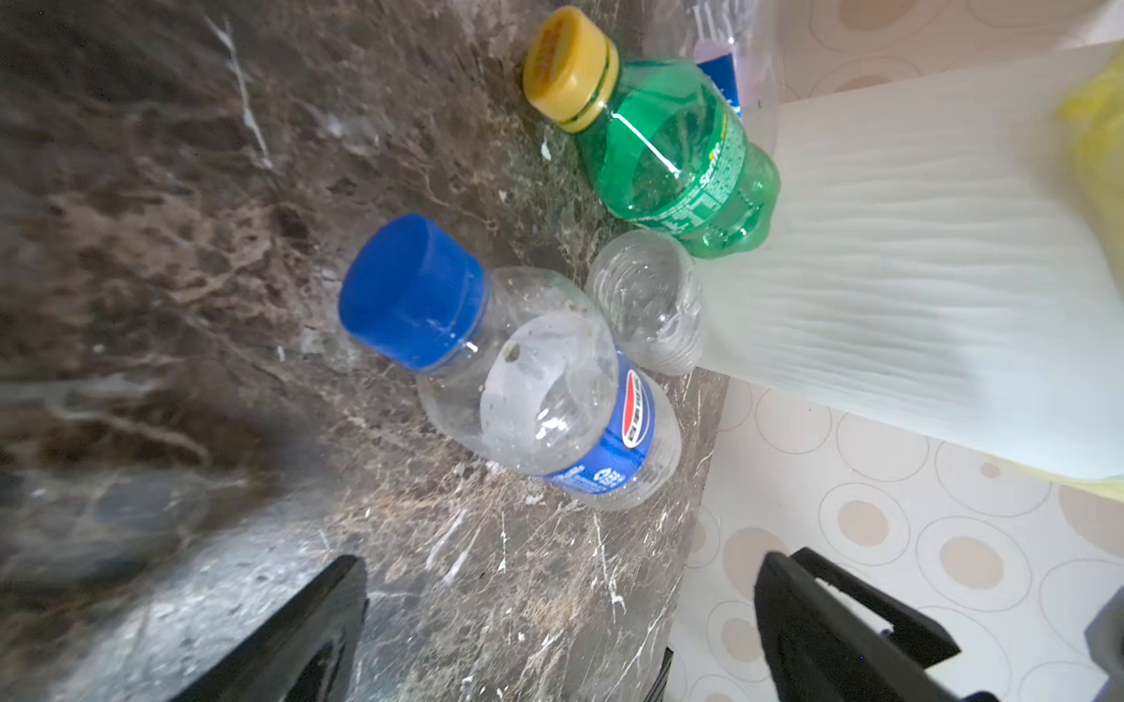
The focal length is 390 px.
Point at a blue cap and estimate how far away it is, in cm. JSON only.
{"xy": [411, 296], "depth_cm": 8.1}
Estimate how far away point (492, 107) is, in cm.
13.6
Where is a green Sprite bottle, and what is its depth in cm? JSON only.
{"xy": [677, 171], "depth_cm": 15.9}
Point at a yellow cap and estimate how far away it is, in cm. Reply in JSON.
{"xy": [571, 69], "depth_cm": 12.7}
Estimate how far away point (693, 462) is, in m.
0.502
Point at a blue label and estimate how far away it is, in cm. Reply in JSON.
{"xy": [610, 464], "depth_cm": 13.2}
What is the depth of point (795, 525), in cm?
60.3
